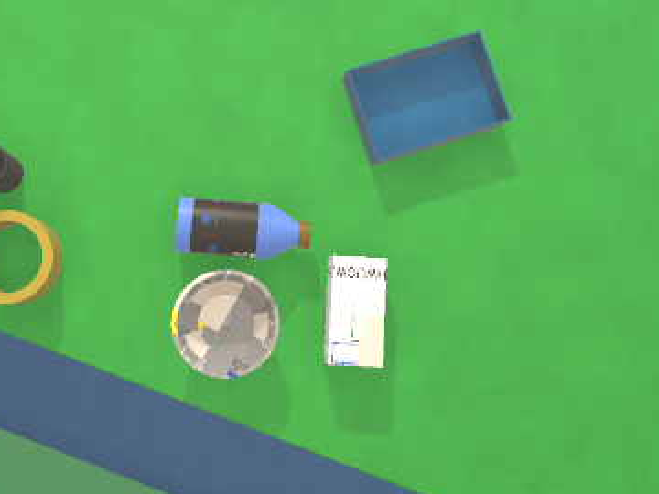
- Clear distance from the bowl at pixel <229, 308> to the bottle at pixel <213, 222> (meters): 0.021
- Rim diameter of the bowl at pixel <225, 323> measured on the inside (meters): 0.102
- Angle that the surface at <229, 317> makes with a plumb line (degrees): 90
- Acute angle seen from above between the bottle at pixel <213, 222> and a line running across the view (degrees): 4
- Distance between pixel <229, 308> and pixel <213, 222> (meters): 0.104
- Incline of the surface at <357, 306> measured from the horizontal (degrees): 0
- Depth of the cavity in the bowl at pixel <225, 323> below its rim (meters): 0.047
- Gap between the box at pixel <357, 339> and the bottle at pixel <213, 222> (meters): 0.026
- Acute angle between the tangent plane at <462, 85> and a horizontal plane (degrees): 0
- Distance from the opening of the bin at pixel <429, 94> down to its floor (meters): 0.037
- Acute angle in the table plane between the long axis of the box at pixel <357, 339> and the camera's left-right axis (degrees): 87
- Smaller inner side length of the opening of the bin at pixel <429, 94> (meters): 0.101
